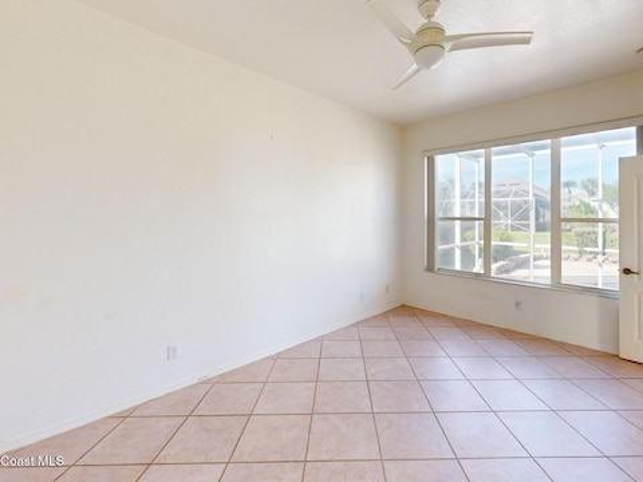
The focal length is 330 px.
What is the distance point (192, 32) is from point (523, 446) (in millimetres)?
3598

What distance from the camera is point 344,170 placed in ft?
13.5

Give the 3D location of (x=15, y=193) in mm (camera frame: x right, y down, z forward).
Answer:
(-1794, -281, 2060)

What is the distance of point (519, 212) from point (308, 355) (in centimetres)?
302

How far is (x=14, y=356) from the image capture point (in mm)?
2068

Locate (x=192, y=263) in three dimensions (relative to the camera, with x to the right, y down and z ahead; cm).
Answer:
(-106, 18, 280)

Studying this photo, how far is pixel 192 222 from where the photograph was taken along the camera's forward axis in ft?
9.15

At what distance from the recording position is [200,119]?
2.81 meters

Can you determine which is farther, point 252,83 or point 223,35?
point 252,83

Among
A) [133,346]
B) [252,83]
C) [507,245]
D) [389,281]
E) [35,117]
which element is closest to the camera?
[35,117]

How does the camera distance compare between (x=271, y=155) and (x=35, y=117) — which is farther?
(x=271, y=155)

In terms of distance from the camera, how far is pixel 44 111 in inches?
84.5

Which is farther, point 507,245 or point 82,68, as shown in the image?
point 507,245

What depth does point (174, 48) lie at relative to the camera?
2658mm

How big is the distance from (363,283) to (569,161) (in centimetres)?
279

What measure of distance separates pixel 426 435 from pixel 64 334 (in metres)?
2.40

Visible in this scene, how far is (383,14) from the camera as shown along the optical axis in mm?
1699

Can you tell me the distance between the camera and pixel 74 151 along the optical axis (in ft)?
7.36

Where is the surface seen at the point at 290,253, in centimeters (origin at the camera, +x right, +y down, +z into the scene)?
(-32, 14, 352)

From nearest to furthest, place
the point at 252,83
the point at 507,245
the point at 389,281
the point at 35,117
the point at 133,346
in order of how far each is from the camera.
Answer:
the point at 35,117
the point at 133,346
the point at 252,83
the point at 507,245
the point at 389,281

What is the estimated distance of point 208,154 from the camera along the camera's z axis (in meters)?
2.86

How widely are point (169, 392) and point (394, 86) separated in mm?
2945

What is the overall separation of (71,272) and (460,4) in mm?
3075
